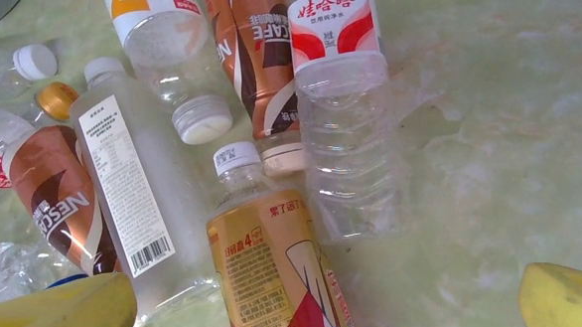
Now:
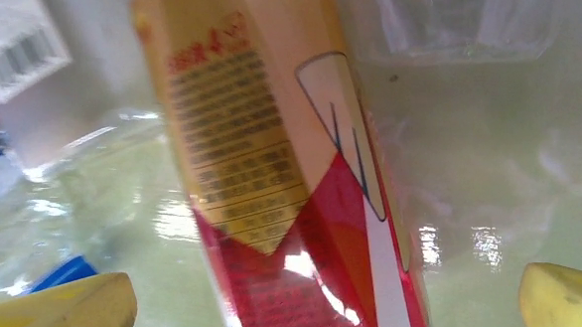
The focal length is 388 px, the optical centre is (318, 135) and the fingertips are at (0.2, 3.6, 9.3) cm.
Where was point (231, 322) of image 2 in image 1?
out of view
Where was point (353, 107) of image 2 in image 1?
[316, 267]
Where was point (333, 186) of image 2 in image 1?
[305, 308]
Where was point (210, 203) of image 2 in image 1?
[244, 323]
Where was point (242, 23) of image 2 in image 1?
[260, 230]
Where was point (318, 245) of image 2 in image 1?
out of view
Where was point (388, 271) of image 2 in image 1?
out of view
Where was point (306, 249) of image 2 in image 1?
out of view
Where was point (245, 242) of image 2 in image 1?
out of view
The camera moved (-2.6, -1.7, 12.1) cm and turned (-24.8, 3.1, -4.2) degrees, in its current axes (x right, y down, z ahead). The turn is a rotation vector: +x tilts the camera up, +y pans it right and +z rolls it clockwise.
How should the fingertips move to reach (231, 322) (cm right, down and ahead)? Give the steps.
Same point in image 1: out of view, so can't triangulate
Depth: about 11.3 cm
Right of the camera = (x - centre x) * depth / focal length = (231 - 318) * 11.3 / 388 = -2.5 cm
Down from the camera = (y - centre y) * depth / focal length = (322 - 135) * 11.3 / 388 = 5.4 cm
From the fingertips = (right, down, depth) - fingertips = (-2.5, 5.4, 11.3) - (0.2, 3.6, 9.3) = (-2.7, 1.8, 2.0) cm
If I closed now, would that point be between the fingertips? no
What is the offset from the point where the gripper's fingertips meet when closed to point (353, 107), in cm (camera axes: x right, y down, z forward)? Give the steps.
Same point in image 1: (316, 267)
Lens distortion: small
Without the rotation = (316, 267) rotated by (24.8, -3.1, 4.2) degrees = (292, 93)
Disparity in x = 292 - 353 = -61 px
Pixels from centre = 292 - 318 = -26 px
Depth = (focal length * move right - pixels from centre * move ahead) / disparity = (388 * (-2.6) - (-26) * 12.1) / (-61) = (-1008.8 - (-314.6)) / (-61) = -694.2 / (-61) = 11.4 cm
Right of the camera = (x - centre x) * depth / focal length = (353 - 318) * 11.4 / 388 = 1.0 cm
Down from the camera = (y - centre y) * depth / focal length = (107 - 135) * 11.4 / 388 = -0.8 cm
From the fingertips = (right, down, depth) - fingertips = (1.0, -0.8, 11.4) - (0.2, 3.6, 9.3) = (0.8, -4.4, 2.1) cm
If I closed now, would that point be between the fingertips? no
